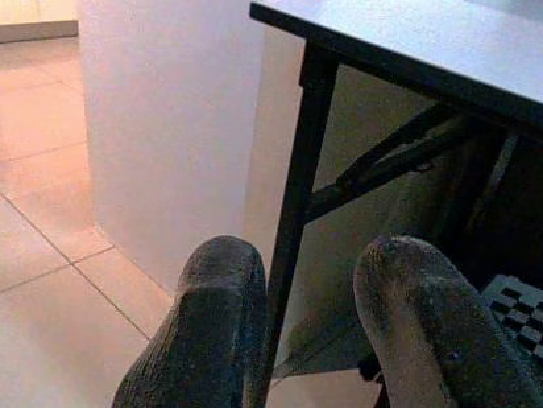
Question: Tell me the distance between the camera and the spot at pixel 498,326. [cm] Write numbers in words.
Answer: Seven centimetres

Question: Guess how far the spot at pixel 273,131 is from the lens. [cm] Write numbers in words.
Answer: Seventy-six centimetres

Question: how far is the spot at pixel 469,41 from the spot at pixel 452,309 in real life
[cm] Write numbers in words.
Answer: Forty-seven centimetres

Question: I want to know how far the spot at pixel 273,131 is from the spot at pixel 371,44. [cm] Write numbers in words.
Answer: Thirty-three centimetres

Question: Find the distance between the spot at pixel 336,32 and the camera. [cm] Write numbers in words.
Answer: Forty-six centimetres

Question: Guess how far the spot at pixel 367,58 is from the lens. [cm] Write numbers in words.
Answer: Forty-four centimetres

Question: Find the depth of the spot at pixel 371,44. [cm] Write numbers in words.
Answer: Forty-four centimetres

Question: Between the spot at pixel 469,41 and the spot at pixel 452,309, which is nearer the lens?
Answer: The spot at pixel 452,309

